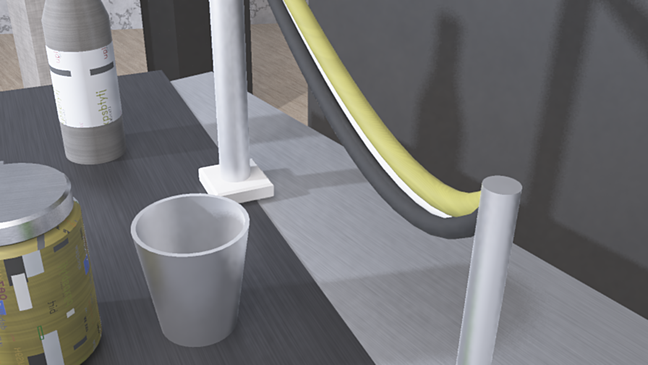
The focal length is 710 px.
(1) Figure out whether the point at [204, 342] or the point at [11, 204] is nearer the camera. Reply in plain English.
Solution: The point at [11, 204] is closest.
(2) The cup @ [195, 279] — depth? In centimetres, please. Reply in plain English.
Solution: Around 44.0 centimetres.
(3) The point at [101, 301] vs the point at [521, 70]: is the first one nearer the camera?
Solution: Yes.
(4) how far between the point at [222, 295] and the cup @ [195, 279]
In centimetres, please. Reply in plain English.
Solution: The distance is about 2.7 centimetres.
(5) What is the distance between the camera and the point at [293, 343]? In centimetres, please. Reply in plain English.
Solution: 48.2 centimetres or so.
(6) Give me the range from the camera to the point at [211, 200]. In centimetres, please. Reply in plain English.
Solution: Its depth is about 49.1 centimetres.
